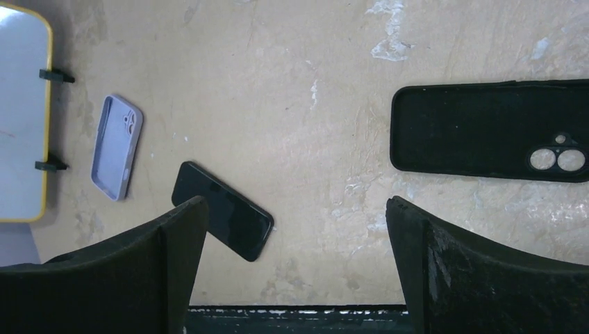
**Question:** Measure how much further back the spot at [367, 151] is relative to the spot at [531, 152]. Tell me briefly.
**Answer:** Around 5.7cm, I think.

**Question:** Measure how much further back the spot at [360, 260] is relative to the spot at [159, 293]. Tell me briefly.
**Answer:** Around 21.9cm, I think.

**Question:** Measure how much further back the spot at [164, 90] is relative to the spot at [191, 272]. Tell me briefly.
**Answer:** Around 26.9cm, I think.

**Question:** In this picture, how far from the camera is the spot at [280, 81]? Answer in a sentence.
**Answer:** The spot at [280, 81] sits about 32.2cm away.

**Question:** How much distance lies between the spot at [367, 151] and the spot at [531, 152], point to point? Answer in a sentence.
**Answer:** That's roughly 13.2cm.

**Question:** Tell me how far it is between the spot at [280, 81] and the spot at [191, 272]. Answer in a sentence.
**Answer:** It's about 24.2cm.

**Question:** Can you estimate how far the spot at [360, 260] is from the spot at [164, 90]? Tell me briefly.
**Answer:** Just about 32.3cm.

